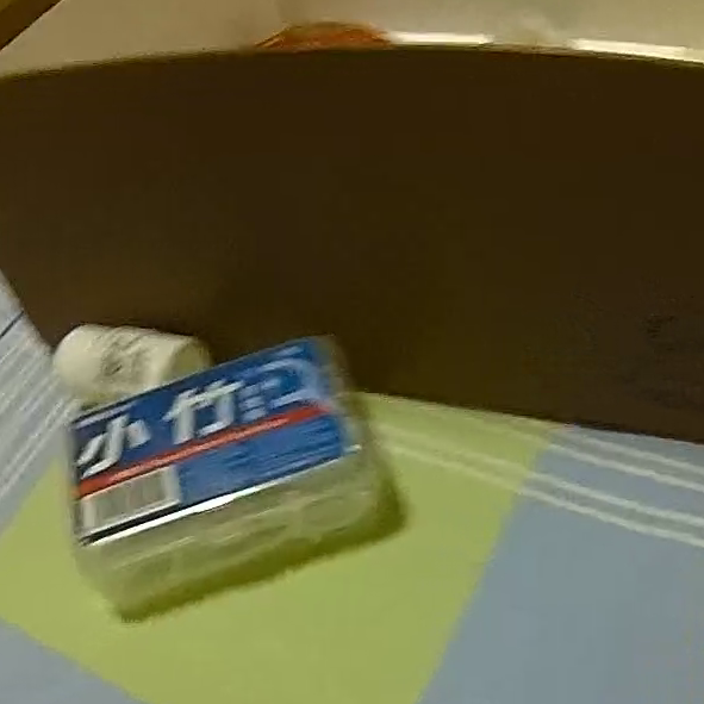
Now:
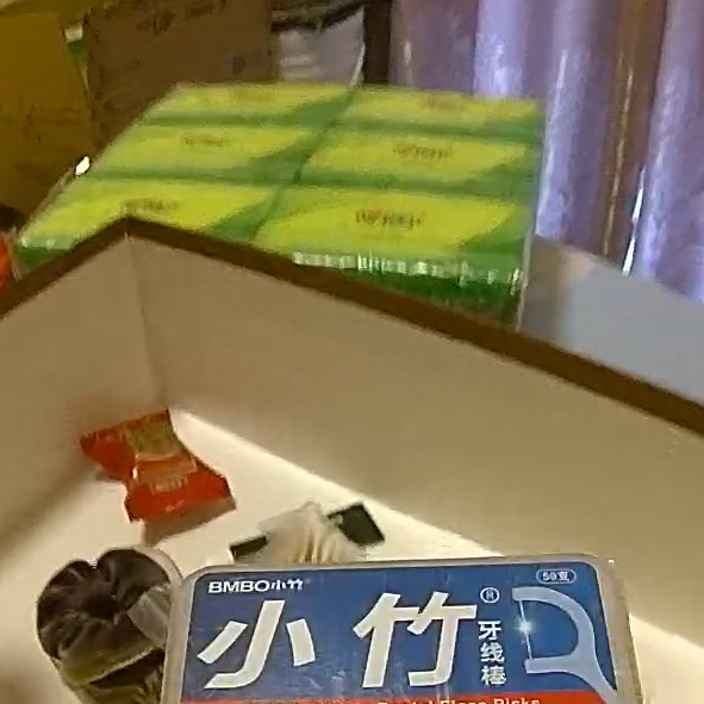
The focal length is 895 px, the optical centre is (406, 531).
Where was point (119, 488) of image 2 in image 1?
hidden
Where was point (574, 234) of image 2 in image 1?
out of view
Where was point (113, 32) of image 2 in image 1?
out of view
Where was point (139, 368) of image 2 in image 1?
out of view
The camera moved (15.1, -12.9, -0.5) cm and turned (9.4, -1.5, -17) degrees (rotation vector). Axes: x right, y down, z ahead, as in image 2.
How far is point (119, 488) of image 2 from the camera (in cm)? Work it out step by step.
Match in image 1: hidden, so can't triangulate
Depth by eye ≈ 42.4 cm
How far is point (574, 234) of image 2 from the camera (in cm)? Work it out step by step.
Match in image 1: out of view, so can't triangulate
Depth by eye ≈ 149.7 cm
